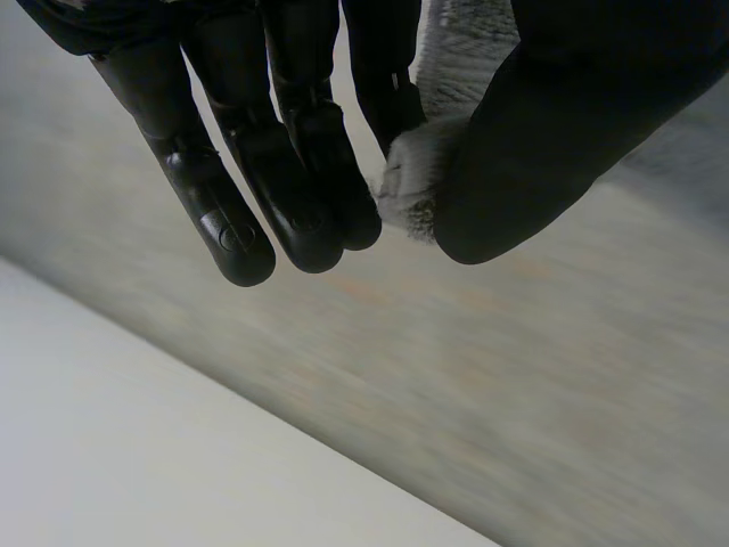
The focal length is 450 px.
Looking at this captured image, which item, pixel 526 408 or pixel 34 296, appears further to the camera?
pixel 34 296

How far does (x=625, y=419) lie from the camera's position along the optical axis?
0.478 m

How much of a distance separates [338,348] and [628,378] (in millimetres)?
350

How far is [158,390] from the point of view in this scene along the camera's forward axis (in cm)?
64.3

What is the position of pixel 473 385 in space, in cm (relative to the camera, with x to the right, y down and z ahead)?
(13.1, 13.2, 54.5)

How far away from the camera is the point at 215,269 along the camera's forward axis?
71.1cm

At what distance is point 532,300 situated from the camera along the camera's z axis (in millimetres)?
516

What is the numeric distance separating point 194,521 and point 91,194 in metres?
0.638

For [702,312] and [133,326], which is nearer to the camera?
[702,312]

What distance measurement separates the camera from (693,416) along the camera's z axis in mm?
453

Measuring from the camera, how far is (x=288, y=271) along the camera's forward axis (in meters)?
0.654

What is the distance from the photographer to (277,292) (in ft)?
2.169

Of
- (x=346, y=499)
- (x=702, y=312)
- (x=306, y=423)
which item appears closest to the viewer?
(x=702, y=312)

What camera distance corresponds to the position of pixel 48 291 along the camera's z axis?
2.701 ft

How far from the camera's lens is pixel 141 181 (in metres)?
0.773

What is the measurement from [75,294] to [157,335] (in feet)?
0.729

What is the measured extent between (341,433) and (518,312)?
0.292 metres

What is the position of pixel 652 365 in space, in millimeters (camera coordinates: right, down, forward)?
(302, 93, 468)

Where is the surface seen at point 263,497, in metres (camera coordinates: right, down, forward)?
(-0.116, 0.250, 0.504)

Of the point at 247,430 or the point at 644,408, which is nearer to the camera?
the point at 644,408

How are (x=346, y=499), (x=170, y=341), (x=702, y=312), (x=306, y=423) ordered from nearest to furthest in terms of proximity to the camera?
1. (x=702, y=312)
2. (x=346, y=499)
3. (x=306, y=423)
4. (x=170, y=341)

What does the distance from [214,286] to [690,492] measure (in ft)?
2.169

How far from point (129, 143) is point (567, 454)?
827 mm
